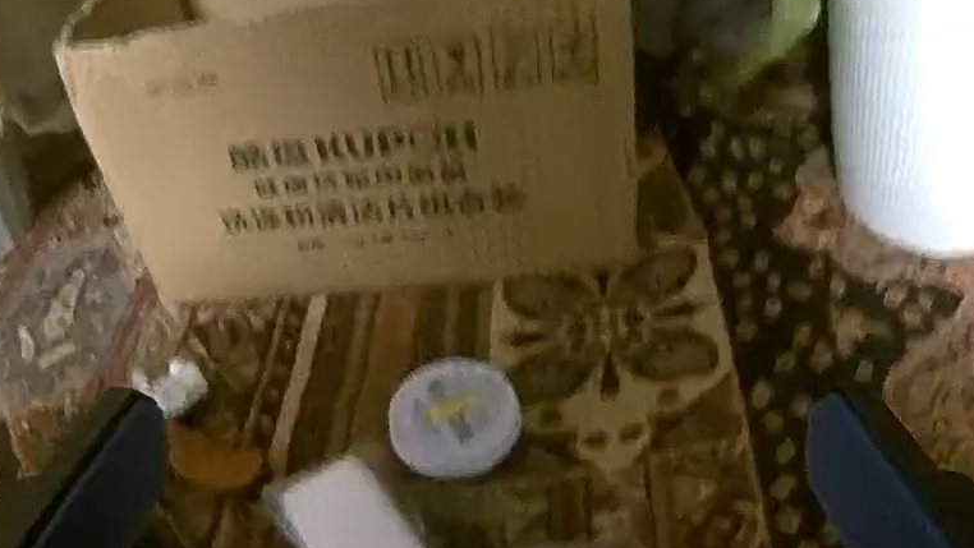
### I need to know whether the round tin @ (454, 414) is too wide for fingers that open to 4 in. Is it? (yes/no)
No

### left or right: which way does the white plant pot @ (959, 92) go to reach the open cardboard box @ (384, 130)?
Left

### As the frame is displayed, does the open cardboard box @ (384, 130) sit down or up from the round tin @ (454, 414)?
Up

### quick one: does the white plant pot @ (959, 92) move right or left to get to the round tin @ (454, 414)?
Left

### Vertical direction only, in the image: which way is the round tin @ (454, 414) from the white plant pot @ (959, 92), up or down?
Down

